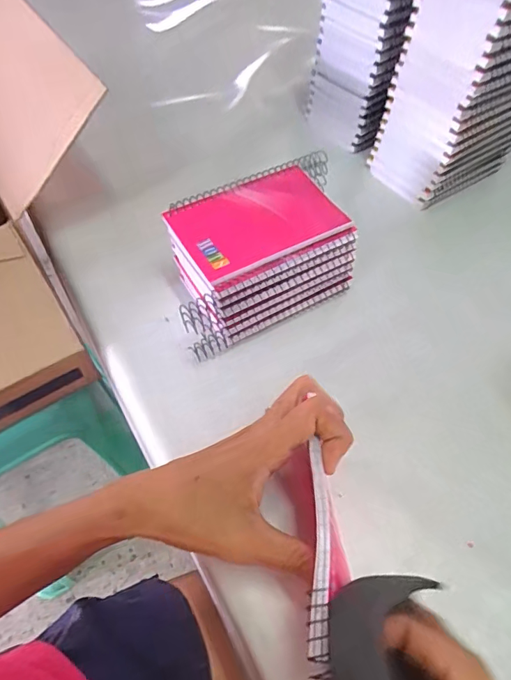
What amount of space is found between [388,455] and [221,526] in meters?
0.15

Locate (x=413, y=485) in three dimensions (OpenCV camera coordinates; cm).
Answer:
(11.3, 10.4, 32.8)

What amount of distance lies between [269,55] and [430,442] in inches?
21.98

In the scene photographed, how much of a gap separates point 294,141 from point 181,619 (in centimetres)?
53.1

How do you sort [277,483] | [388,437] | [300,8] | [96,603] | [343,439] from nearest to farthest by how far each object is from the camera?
1. [343,439]
2. [277,483]
3. [388,437]
4. [96,603]
5. [300,8]

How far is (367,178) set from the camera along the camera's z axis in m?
0.50

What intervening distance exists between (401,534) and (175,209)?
0.29 m

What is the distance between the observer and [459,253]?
1.462 feet

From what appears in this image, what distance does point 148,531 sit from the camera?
10.03 inches

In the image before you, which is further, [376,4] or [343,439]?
[376,4]

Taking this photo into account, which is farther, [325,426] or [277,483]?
[277,483]

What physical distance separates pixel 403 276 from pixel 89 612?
431 millimetres

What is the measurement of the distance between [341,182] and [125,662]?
497 mm

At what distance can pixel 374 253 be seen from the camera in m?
0.44

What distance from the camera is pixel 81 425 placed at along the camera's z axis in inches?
26.50

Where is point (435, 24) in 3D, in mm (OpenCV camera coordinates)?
(154, -271, 393)

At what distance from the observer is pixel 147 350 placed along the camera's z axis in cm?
41.3

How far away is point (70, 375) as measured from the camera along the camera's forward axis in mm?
590

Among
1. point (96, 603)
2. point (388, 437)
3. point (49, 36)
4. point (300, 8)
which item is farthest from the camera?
point (300, 8)

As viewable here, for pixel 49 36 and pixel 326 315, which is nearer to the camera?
pixel 326 315

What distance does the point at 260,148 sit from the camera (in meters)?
0.54

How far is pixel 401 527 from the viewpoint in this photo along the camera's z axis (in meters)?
0.31

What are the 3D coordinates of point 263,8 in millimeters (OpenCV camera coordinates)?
(12, -521, 718)
